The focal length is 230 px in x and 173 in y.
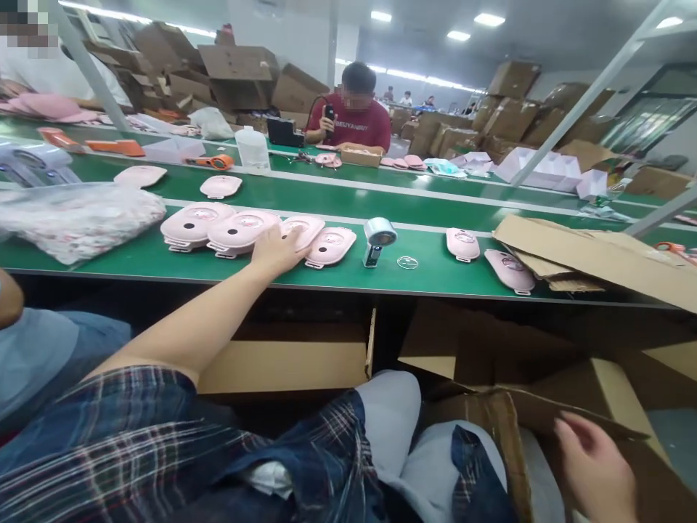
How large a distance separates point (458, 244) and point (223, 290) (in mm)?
550

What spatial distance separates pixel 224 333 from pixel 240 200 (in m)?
0.640

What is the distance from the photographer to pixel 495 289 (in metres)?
0.494

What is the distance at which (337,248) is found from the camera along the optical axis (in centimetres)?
52.5

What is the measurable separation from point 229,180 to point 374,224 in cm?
58.8

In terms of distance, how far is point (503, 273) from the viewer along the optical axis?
1.734 ft

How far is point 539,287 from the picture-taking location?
510 mm

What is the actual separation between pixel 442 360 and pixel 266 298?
0.636 meters

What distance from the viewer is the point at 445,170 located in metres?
1.260

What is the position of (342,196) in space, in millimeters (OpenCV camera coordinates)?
(-37, -569, 1516)

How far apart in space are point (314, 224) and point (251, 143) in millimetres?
525

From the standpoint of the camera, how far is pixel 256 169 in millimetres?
865

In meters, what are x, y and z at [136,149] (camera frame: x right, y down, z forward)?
(-0.727, -0.510, 0.859)

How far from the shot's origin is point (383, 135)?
4.794 feet

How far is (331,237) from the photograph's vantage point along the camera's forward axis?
55.1 centimetres

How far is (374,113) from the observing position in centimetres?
135.8

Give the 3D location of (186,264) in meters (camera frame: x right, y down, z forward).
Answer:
(-0.328, 0.007, 0.504)
